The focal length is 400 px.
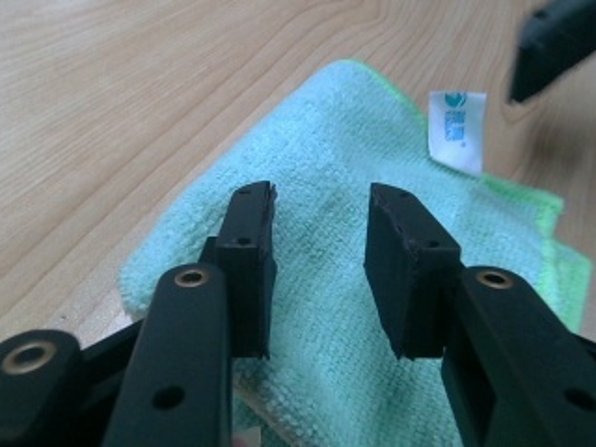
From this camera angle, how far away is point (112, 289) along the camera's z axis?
0.125 meters

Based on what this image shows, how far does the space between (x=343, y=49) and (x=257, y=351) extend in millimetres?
189

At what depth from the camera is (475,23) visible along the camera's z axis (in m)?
0.262

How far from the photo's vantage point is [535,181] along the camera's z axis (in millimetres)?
185

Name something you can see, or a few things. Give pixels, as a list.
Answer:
- small white care label [457,133]

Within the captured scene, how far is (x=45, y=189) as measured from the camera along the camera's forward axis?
0.463 ft

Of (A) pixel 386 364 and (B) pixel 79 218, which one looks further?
(B) pixel 79 218

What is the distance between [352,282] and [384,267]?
0.77 inches

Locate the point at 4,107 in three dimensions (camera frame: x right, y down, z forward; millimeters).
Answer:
(-118, -47, 159)

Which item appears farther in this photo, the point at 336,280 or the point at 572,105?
the point at 572,105

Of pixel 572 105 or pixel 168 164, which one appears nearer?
pixel 168 164

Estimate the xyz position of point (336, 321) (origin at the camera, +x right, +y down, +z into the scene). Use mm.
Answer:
(10, 24, 101)

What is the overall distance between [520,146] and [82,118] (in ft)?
0.656

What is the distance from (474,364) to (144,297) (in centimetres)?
7.0

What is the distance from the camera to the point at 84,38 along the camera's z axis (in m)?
0.191

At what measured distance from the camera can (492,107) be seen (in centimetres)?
21.2

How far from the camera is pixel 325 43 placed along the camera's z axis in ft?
0.724

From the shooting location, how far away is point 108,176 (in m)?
0.149
